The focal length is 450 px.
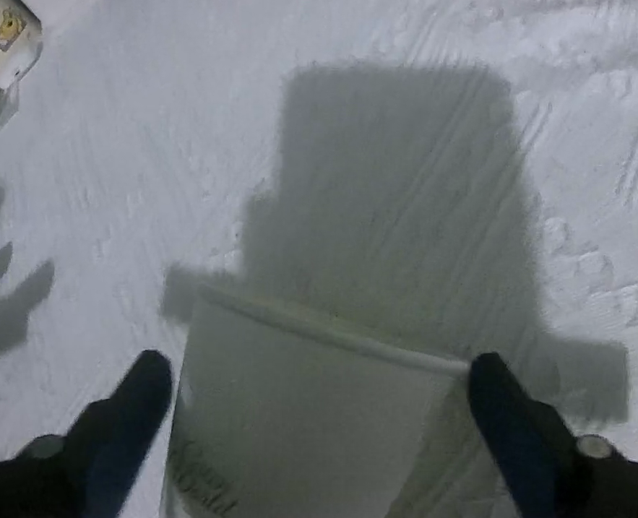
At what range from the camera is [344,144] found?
18.0cm

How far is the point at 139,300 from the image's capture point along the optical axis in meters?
0.196

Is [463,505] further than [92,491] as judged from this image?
Yes

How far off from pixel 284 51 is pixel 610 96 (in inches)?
6.37

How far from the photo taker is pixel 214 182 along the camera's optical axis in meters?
0.202

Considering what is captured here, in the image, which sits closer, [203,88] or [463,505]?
[463,505]

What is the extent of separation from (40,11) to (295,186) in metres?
0.443

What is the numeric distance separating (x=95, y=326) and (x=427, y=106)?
188mm

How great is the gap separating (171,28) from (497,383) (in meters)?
0.306

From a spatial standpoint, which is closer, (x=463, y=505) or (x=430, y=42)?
(x=463, y=505)

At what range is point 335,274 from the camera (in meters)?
0.162

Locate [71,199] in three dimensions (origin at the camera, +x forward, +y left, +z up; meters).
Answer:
(0.250, 0.158, 0.036)

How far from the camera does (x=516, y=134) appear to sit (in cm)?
15.0

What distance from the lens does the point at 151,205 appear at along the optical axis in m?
0.215

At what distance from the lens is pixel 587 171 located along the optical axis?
0.134m

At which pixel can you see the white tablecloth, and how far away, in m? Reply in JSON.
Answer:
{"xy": [636, 157], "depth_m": 0.127}

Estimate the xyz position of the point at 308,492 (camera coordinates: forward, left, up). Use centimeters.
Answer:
(9.7, 0.3, -5.7)

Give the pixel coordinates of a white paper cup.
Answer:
[304,459]

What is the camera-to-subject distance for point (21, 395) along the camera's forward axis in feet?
0.694
